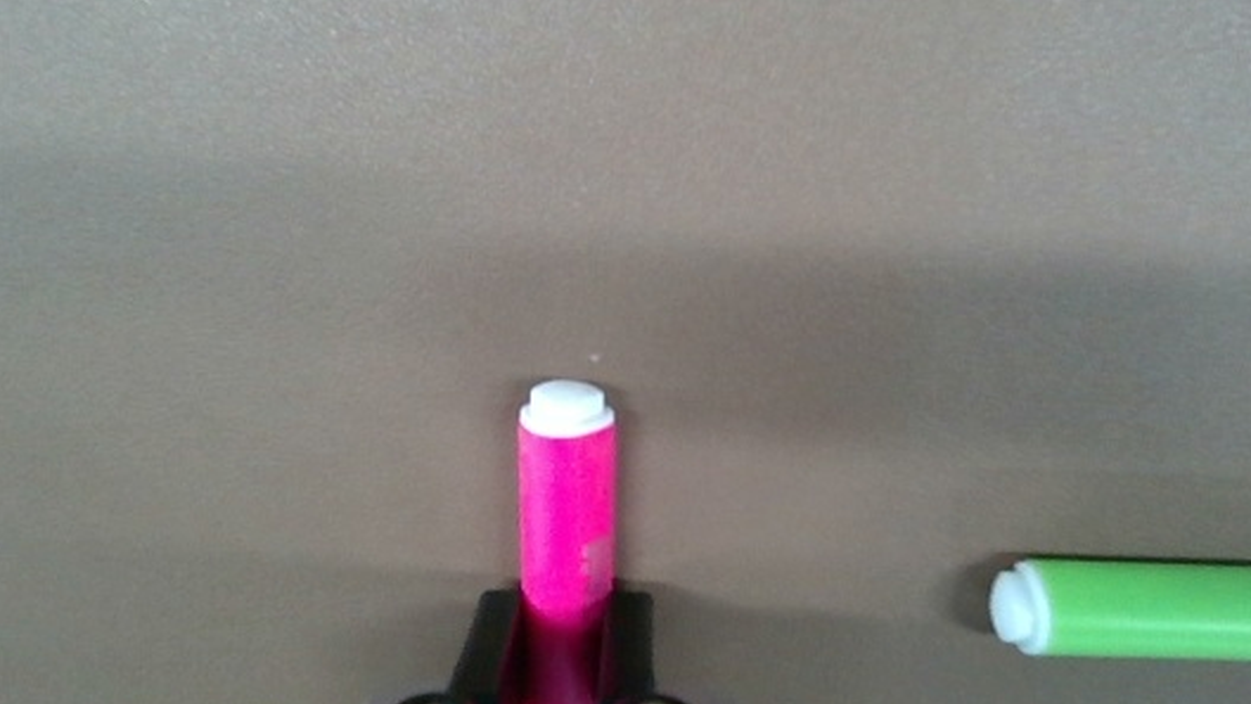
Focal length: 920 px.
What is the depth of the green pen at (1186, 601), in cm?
14.1
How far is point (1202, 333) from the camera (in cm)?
14.7
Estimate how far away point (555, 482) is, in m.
0.144
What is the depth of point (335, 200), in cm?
14.9
